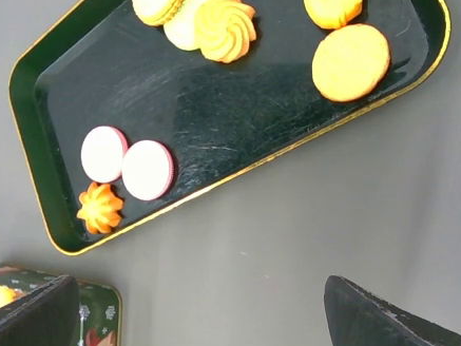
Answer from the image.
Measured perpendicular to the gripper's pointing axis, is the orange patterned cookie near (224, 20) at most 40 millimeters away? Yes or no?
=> yes
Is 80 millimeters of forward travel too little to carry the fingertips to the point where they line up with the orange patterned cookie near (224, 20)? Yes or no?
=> yes
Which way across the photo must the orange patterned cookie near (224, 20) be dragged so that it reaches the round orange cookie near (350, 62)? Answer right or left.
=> right
